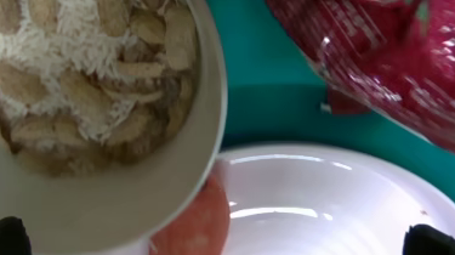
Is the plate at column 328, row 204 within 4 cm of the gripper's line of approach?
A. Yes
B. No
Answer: B.
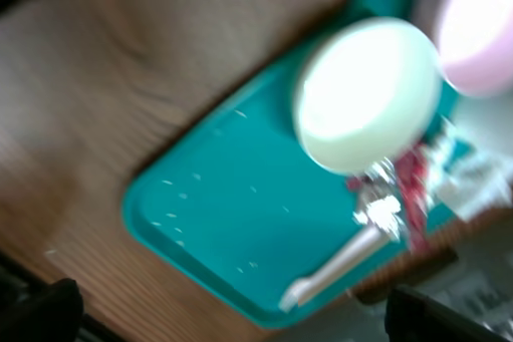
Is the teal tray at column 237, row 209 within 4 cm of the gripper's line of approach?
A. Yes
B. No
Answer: B.
